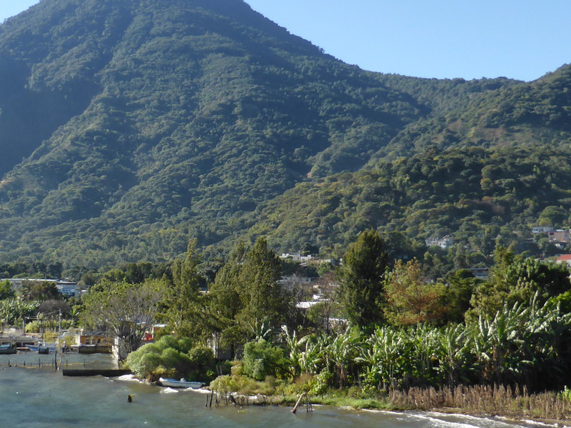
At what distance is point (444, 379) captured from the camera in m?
37.6

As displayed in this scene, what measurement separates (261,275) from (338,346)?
10.4m

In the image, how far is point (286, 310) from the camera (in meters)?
52.3

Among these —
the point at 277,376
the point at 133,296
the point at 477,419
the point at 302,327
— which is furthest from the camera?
the point at 133,296

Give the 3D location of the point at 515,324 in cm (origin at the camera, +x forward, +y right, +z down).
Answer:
(3637, 1082, 528)

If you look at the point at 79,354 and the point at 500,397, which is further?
the point at 79,354

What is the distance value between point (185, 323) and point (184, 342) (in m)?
2.35

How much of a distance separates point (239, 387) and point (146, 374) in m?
10.3

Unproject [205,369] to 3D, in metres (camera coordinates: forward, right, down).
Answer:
(51.07, -5.58, 10.84)

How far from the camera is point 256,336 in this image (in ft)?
161

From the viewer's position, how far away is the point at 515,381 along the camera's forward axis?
3676 cm

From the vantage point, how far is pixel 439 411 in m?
35.1

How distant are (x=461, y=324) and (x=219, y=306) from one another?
17817 millimetres

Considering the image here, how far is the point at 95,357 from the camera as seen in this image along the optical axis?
71277 mm

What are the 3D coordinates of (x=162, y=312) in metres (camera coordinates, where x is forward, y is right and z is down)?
(67.61, -11.32, 9.16)

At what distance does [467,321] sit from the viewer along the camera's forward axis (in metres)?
40.6

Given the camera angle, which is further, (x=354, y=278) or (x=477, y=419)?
(x=354, y=278)

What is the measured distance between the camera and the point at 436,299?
1834 inches

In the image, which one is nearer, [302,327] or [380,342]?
[380,342]

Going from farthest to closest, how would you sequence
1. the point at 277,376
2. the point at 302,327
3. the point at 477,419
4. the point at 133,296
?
the point at 133,296 → the point at 302,327 → the point at 277,376 → the point at 477,419

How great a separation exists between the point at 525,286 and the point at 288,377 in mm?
14041

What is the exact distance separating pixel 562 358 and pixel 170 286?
143ft

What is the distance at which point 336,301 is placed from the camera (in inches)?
1995
